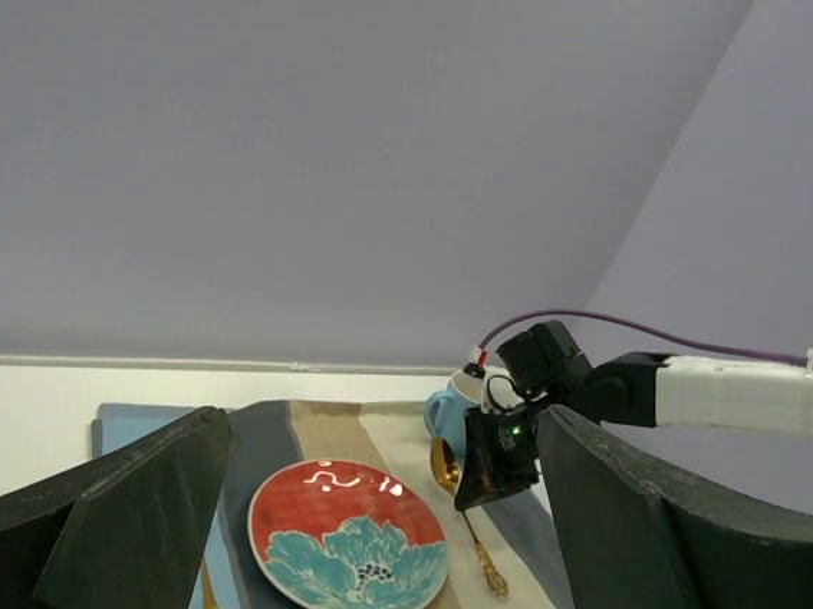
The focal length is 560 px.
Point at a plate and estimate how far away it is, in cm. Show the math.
Location: (348, 542)
Opposite edges: (254, 495), (440, 588)
Span in the image = √((440 − 254)² + (588 − 495)²) = 208 px
Actual span ≈ 21.5 cm
Depth = focal length × actual span ÷ span in the image = 560 × 21.5 ÷ 208 = 57.9 cm
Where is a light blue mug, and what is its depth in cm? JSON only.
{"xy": [444, 410], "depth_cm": 78.3}
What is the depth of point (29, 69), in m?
0.54
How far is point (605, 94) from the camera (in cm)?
82.8
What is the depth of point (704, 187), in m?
0.90
